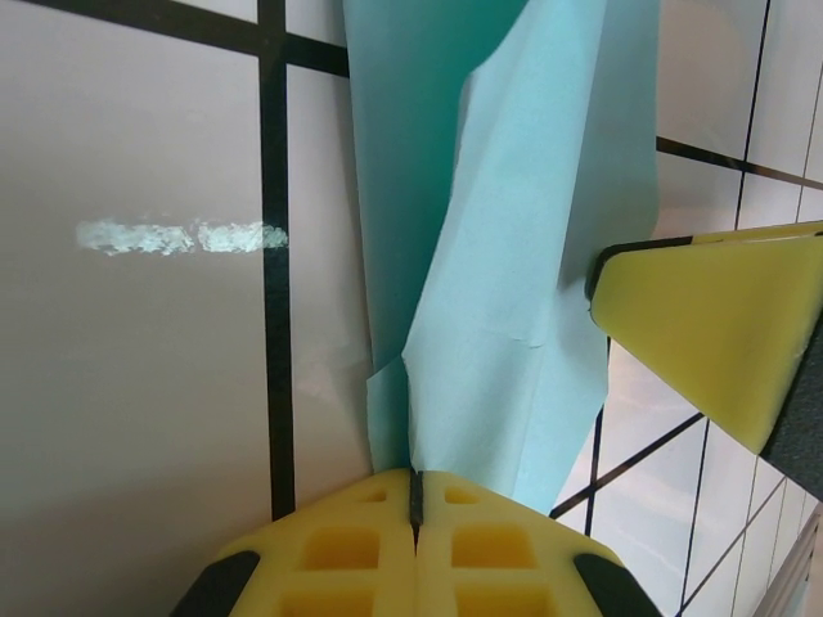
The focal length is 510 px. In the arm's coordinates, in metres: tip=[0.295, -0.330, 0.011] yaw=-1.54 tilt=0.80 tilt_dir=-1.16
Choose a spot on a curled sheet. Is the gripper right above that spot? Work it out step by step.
Curled sheet: at (490, 397)
Where the gripper would land: (405, 490)
Offset right in the image: about 0.012 m
Offset up in the image: about 0.019 m
Image right, in the arm's axes = (cos(yaw), sin(yaw)) = (cos(-1.54), sin(-1.54)) = (0.031, -1.000)
Image up, in the arm's axes = (-sin(yaw), cos(yaw)) = (1.000, 0.031)
Move = offset right * image right + offset up * image up = 0.012 * (0.031, -1.000) + 0.019 * (1.000, 0.031) = (0.019, -0.011) m
Target = tip + move = (0.295, -0.330) + (0.019, -0.011) = (0.314, -0.341) m
Distance to move = sqrt(0.019^2 + (-0.011)^2) = 0.022 m
Lined up (within 0.02 m)? 0.022 >= 0.02, so no
